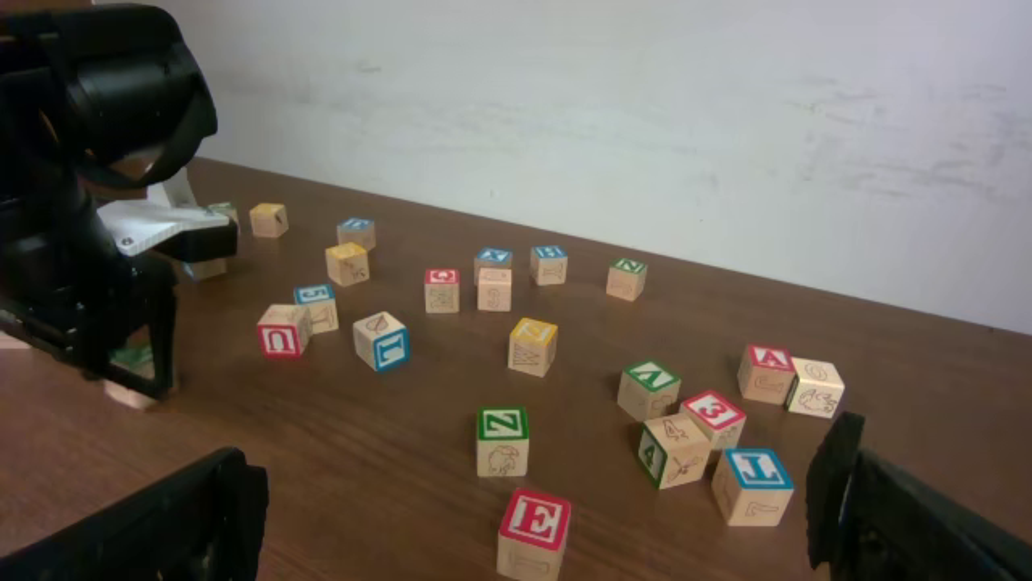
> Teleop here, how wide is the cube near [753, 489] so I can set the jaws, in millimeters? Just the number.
42
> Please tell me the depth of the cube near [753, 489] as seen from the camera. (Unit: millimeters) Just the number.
283
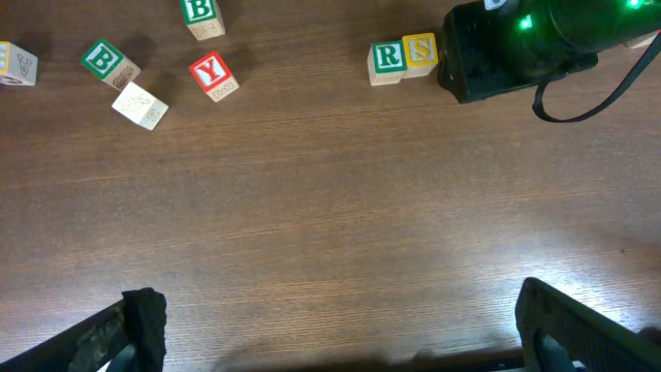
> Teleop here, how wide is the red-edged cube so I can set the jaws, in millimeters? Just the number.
30
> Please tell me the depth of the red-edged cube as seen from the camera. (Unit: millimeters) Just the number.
308
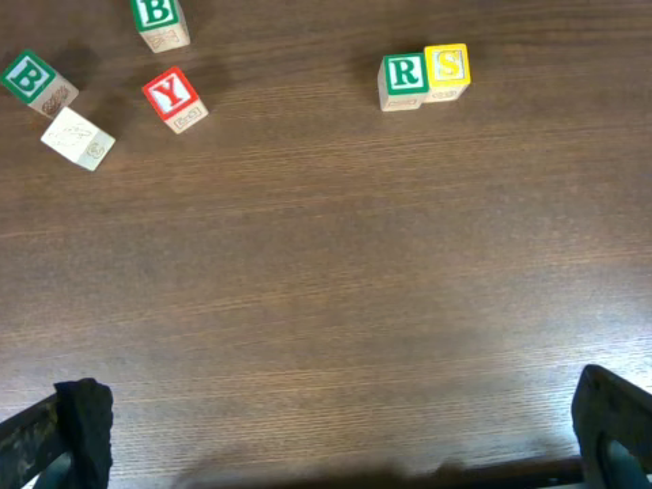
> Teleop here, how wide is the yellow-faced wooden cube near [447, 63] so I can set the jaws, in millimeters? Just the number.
30
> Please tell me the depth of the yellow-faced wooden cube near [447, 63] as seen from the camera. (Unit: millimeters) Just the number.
313
